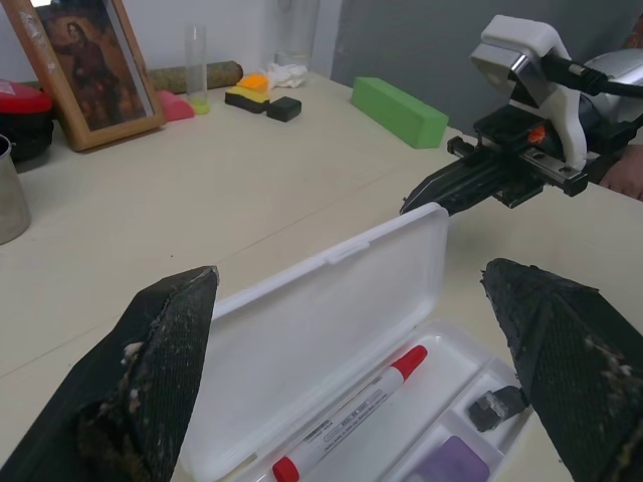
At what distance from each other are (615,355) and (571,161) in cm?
22.2

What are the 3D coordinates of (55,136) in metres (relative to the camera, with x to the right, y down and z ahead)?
(-0.333, -0.135, 0.494)

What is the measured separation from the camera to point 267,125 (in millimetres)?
615

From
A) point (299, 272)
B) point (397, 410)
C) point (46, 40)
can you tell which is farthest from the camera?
point (46, 40)

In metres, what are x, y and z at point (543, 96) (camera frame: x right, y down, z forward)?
(0.124, -0.083, 0.224)

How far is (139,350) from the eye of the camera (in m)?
0.062

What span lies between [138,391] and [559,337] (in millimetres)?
72

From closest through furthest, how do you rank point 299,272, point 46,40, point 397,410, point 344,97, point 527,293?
point 527,293
point 299,272
point 397,410
point 46,40
point 344,97

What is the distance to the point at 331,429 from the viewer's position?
226 millimetres

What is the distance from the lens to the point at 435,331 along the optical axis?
30.2 cm

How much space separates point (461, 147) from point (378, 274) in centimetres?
11.6

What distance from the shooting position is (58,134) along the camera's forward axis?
1.631ft

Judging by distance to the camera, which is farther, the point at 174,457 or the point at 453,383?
the point at 453,383

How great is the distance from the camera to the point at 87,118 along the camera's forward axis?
1.542 ft

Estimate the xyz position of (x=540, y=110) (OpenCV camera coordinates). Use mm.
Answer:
(132, -81, 242)

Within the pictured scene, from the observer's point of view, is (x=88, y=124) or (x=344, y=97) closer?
(x=88, y=124)

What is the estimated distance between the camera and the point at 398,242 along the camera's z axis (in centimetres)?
23.7

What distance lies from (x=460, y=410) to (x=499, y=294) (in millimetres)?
190

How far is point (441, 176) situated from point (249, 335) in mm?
161

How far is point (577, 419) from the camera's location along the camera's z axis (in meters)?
0.068

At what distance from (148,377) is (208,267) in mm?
39

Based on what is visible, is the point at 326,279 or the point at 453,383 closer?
the point at 326,279

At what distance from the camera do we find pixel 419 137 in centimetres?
59.7
